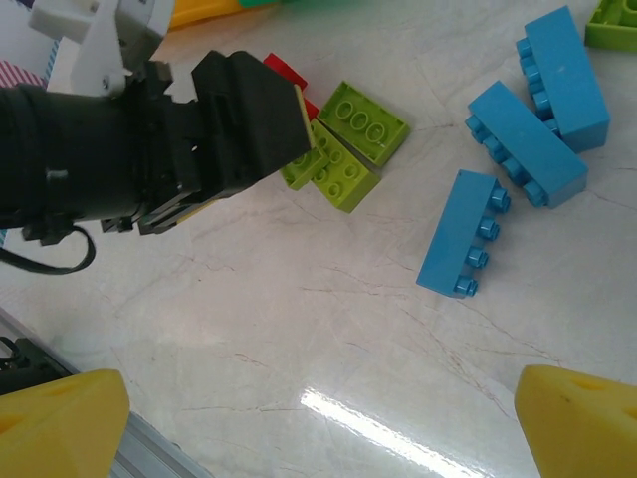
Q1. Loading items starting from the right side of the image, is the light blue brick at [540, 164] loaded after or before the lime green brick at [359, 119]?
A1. before

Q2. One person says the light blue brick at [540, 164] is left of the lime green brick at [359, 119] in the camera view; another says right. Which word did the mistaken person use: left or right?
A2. left

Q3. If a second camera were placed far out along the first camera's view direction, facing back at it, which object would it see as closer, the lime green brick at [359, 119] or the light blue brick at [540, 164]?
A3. the lime green brick

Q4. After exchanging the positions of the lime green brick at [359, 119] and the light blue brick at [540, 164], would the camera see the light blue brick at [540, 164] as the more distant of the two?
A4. yes

